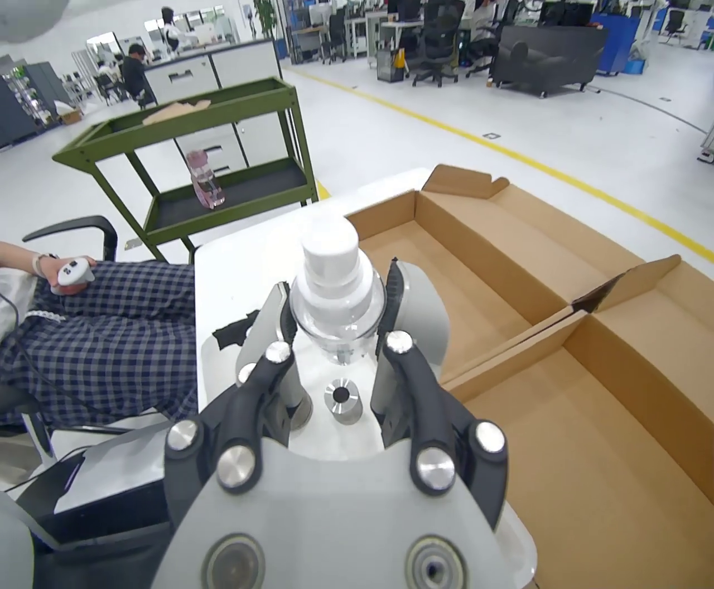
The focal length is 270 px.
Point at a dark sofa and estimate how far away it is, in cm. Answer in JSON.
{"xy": [552, 51], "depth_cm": 204.6}
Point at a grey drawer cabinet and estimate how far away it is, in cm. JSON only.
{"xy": [223, 67], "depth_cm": 136.3}
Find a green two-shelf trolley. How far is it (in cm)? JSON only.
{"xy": [235, 187], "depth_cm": 115.3}
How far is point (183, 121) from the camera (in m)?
0.716
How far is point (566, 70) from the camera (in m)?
2.122
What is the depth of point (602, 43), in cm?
196.6
